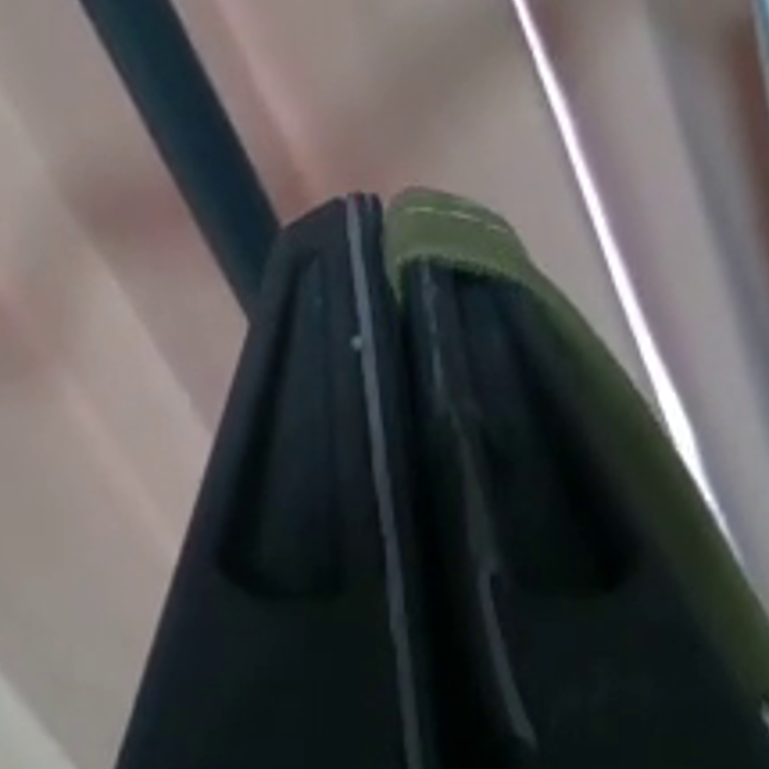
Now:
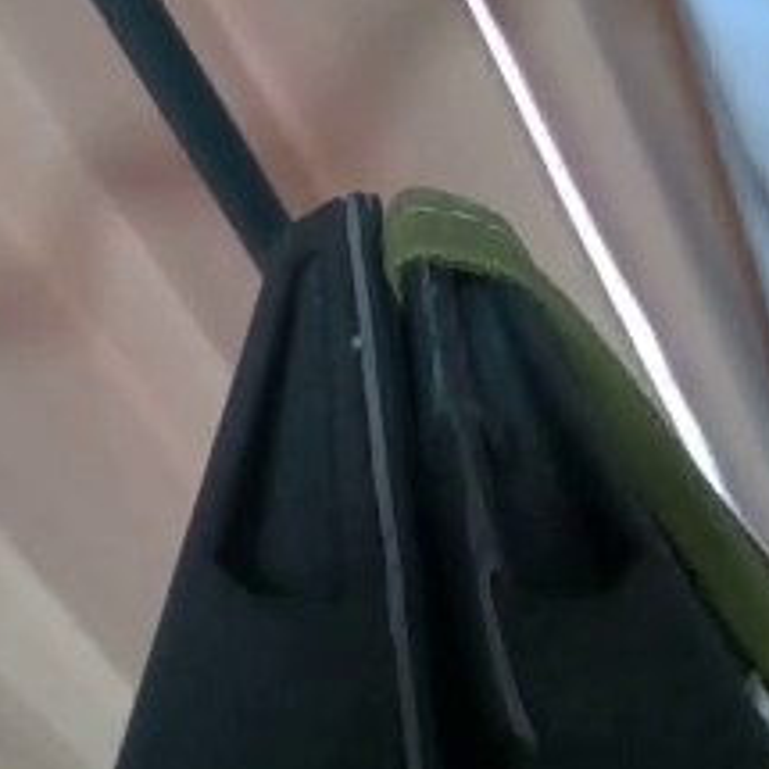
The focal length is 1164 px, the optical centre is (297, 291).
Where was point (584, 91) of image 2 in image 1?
[644, 150]
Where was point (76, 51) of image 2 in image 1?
[69, 65]
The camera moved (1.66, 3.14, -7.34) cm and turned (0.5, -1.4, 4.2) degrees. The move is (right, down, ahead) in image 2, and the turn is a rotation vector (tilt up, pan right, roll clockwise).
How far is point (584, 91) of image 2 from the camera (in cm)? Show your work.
Match in image 1: (644, 150)
Lens distortion: small
With the camera's turn undone = (644, 150) rotated by (-0.5, 1.4, -4.2) degrees = (664, 133)
Shift in x = 664 − 584 = 80 px
Pixels from centre = 664 − 297 = 367 px
Depth = (focal length × move right − pixels from centre × move ahead) / shift = (1164 × 1.66 − 367 × (-7.34)) / 80 = (1932.24 − (-2693.78)) / 80 = 4626.02 / 80 = 57.8 cm
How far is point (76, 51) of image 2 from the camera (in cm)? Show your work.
Match in image 1: (69, 65)
Lens distortion: small
With the camera's turn undone = (69, 65) rotated by (-0.5, 1.4, -4.2) degrees = (83, 93)
Shift in y = 93 − 51 = 42 px
Pixels from centre = 93 − 291 = -198 px
Depth = (focal length × move down − pixels from centre × move ahead) / shift = (1164 × 3.14 − (-198) × (-7.34)) / 42 = (3654.96 − 1453.32) / 42 = 2201.64 / 42 = 52.4 cm
